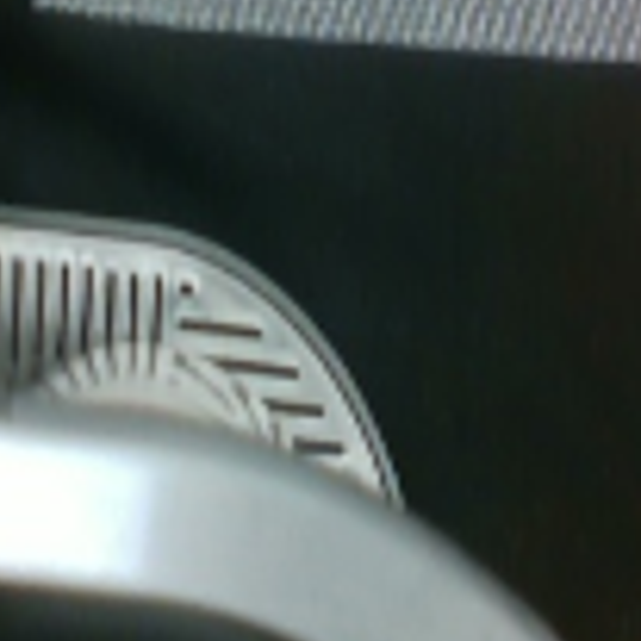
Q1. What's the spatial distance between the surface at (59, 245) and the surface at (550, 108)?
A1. 13.0 cm

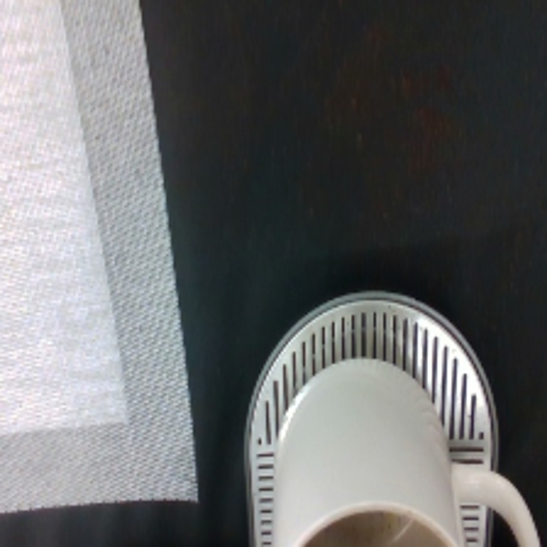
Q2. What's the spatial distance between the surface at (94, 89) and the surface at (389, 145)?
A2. 16.4 cm

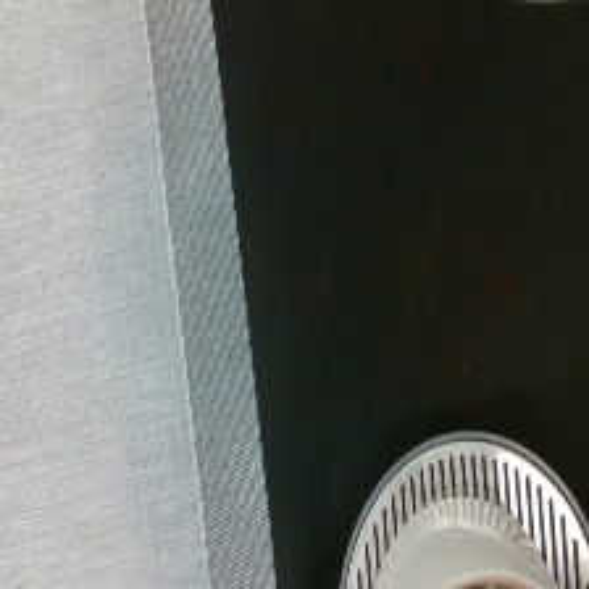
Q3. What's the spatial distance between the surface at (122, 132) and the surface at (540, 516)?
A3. 28.9 cm

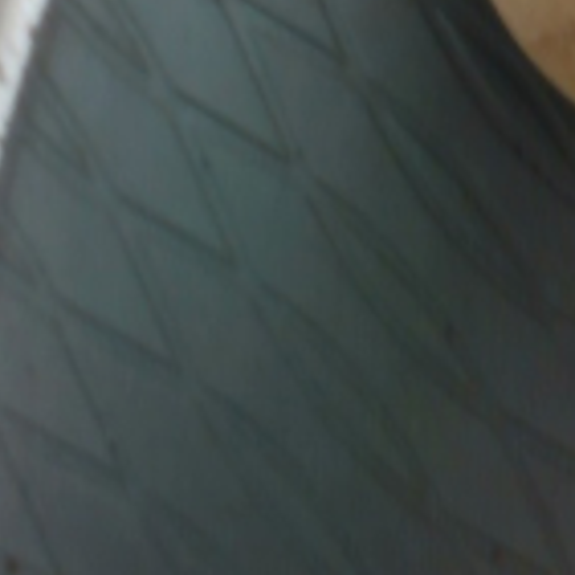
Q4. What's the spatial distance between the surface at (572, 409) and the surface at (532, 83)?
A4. 2.6 cm

